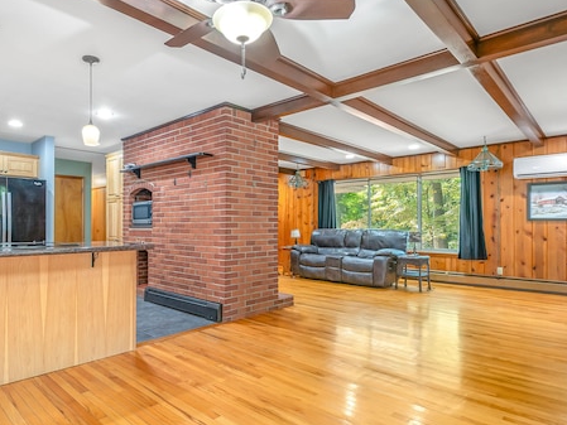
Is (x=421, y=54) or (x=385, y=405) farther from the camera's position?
(x=421, y=54)

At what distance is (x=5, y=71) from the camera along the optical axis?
3.00m

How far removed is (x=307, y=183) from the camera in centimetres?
857

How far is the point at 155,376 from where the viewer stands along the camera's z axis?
7.87ft

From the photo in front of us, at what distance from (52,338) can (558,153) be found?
7.16 m

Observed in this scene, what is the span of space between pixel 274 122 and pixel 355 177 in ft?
13.2

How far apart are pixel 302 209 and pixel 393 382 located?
6727 millimetres

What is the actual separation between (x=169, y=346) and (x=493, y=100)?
13.8ft

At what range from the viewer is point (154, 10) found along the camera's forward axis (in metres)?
2.12

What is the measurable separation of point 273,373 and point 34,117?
4288 mm

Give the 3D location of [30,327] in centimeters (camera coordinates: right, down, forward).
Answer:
(-179, 81, 234)

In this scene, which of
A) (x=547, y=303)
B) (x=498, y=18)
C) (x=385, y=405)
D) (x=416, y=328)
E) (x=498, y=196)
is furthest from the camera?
(x=498, y=196)

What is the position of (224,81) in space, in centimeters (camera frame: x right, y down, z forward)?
(-58, -122, 339)

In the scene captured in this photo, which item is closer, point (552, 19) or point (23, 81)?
point (552, 19)

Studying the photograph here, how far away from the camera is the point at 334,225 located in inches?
329

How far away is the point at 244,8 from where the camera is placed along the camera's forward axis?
5.40ft

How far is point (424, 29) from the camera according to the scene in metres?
2.65

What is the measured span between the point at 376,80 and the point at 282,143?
10.0ft

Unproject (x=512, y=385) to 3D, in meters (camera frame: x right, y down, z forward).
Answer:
(1.52, 1.17, 2.47)

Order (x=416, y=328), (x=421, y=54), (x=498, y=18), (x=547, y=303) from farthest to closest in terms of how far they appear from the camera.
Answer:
(x=547, y=303)
(x=416, y=328)
(x=421, y=54)
(x=498, y=18)

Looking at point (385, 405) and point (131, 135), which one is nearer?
point (385, 405)

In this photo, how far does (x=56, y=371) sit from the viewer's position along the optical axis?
242cm

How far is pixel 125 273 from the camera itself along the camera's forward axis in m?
2.92
